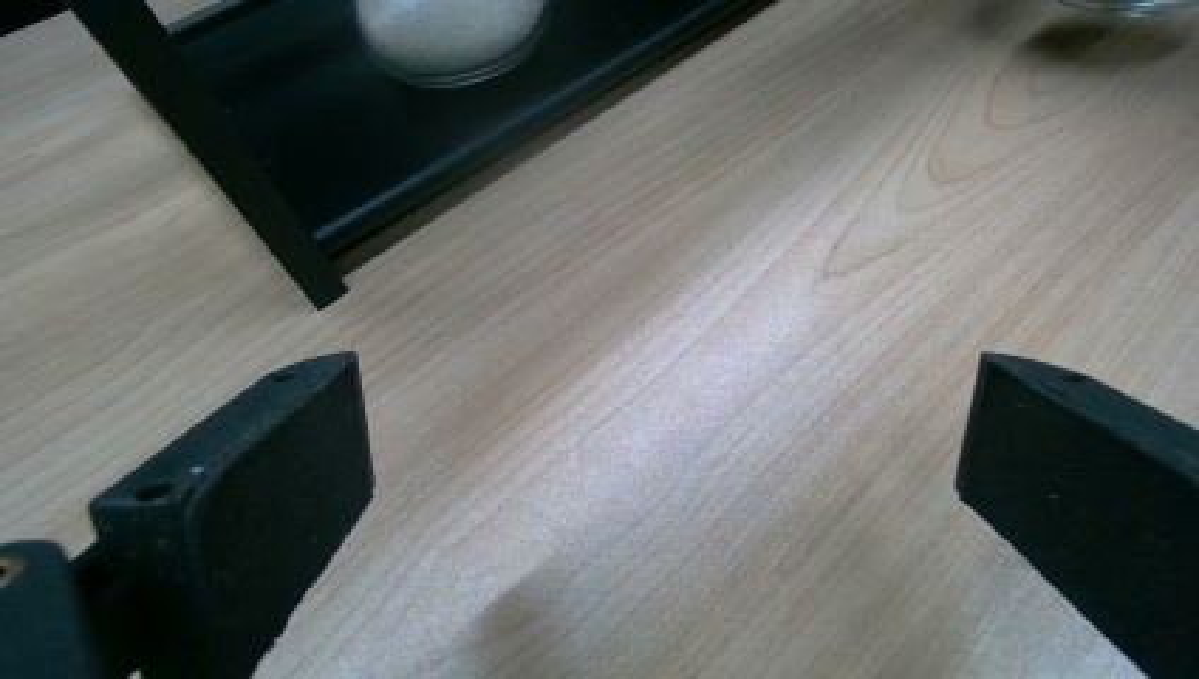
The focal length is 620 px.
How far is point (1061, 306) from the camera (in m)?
0.13
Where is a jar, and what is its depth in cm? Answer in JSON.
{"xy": [451, 35], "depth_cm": 19.2}
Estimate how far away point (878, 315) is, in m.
0.14
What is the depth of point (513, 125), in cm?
18.6
